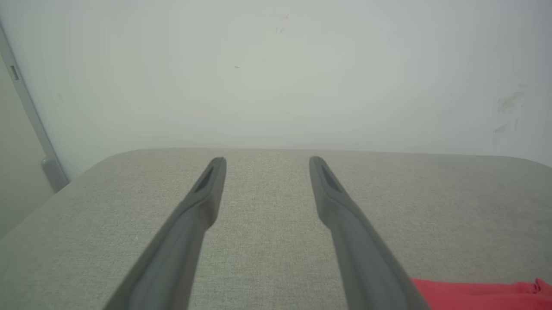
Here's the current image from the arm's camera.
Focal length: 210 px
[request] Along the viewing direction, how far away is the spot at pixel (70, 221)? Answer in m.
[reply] around 0.281m
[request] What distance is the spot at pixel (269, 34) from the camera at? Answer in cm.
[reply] around 52.7cm
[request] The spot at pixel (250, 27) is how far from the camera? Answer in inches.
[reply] around 20.5in
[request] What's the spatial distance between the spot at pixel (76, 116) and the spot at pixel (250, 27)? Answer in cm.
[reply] around 58.8cm
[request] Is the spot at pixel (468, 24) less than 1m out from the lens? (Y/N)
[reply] Y
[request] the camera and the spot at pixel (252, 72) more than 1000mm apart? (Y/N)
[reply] N
